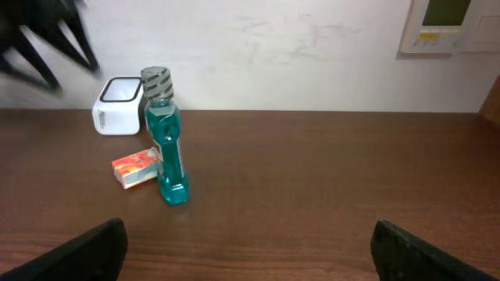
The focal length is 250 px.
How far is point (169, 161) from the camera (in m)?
0.311
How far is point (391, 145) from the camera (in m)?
0.481
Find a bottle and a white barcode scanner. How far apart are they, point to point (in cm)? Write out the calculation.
Bottle: pixel (162, 112), depth ≈ 27.9 cm
White barcode scanner: pixel (120, 102), depth ≈ 49.6 cm
Gap across the image ≈ 16.1 cm
Depth gap = 49.6 - 27.9 = 21.7 cm
Straight-line distance = √(gap across the image² + depth gap²) = √(16.1² + 21.7²) = 27.0 cm
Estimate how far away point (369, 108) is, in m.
0.624
